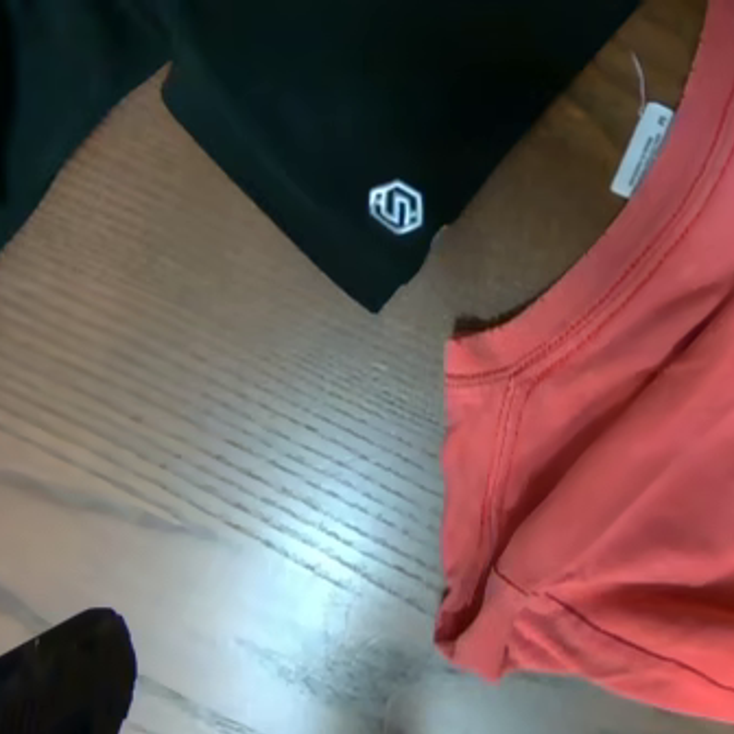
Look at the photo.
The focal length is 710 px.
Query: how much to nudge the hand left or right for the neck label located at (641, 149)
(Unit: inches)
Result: That's 2.4in to the right.
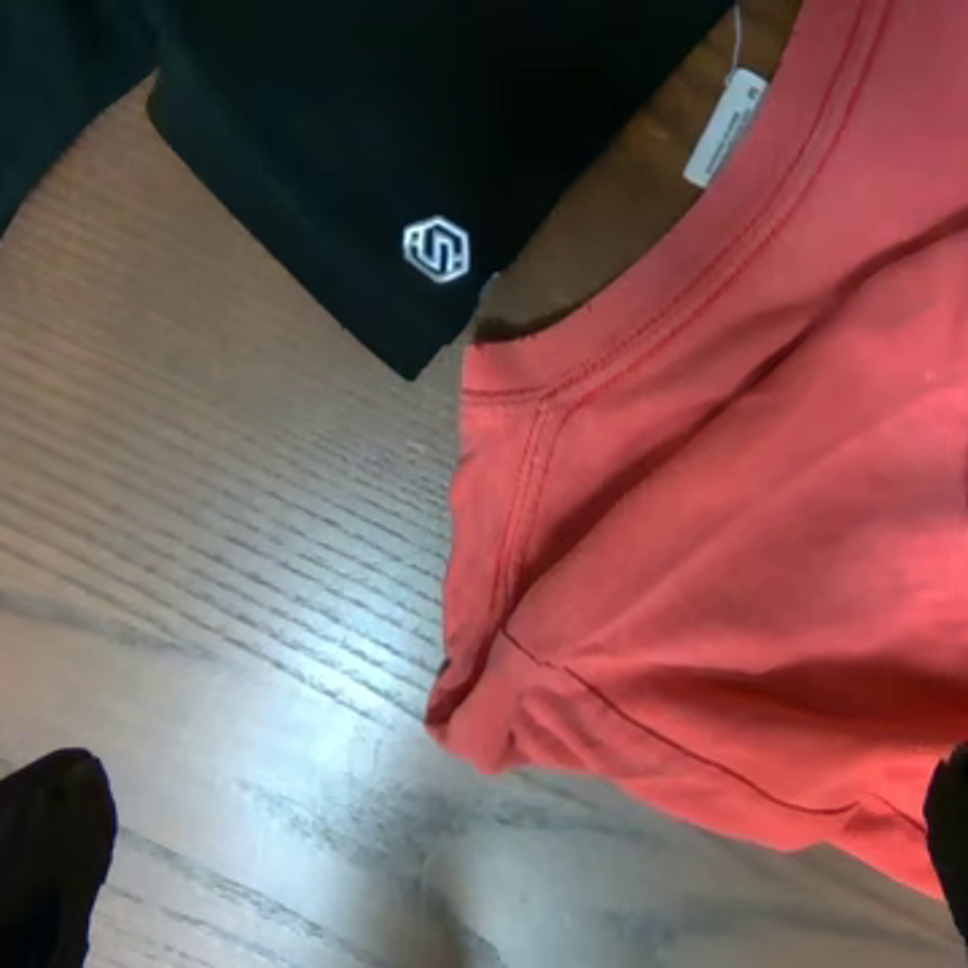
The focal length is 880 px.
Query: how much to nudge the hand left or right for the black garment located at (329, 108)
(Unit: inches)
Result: That's 2.0in to the left.
